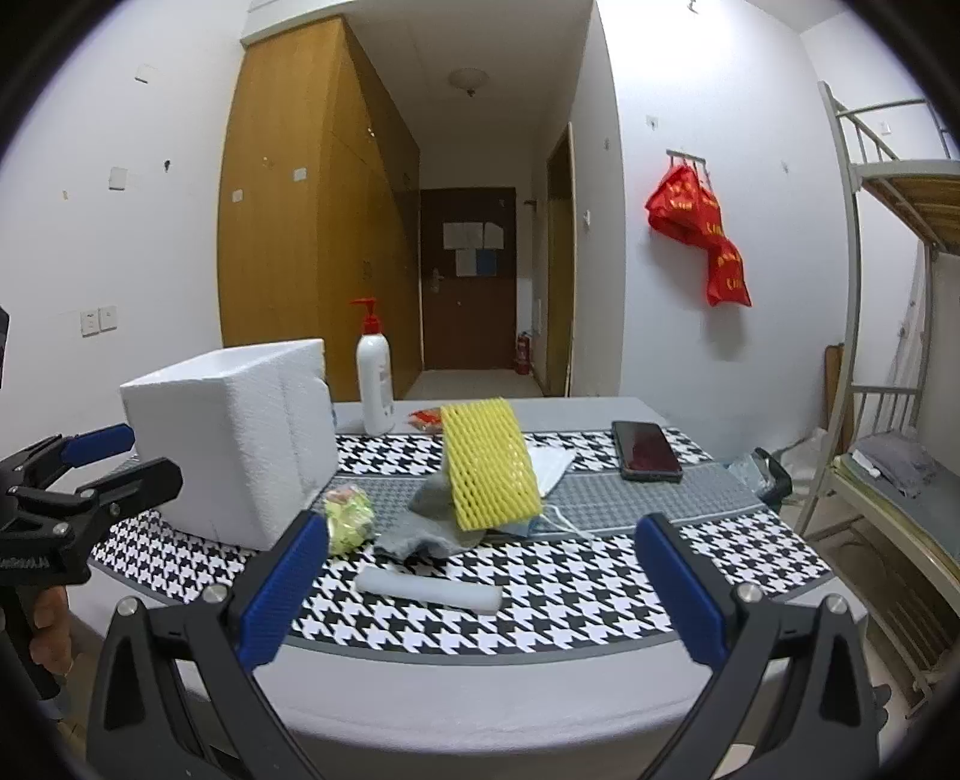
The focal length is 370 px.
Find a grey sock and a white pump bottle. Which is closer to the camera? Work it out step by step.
Grey sock: at (423, 533), depth ≈ 25.6 cm
White pump bottle: at (372, 374), depth ≈ 49.4 cm
Depths: 25.6 < 49.4
Closer: grey sock
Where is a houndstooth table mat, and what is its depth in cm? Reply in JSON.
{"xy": [575, 576], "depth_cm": 25.9}
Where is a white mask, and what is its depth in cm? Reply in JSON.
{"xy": [552, 465], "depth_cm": 42.8}
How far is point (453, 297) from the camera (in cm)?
386.7
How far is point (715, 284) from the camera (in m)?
1.215
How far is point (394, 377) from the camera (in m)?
2.819
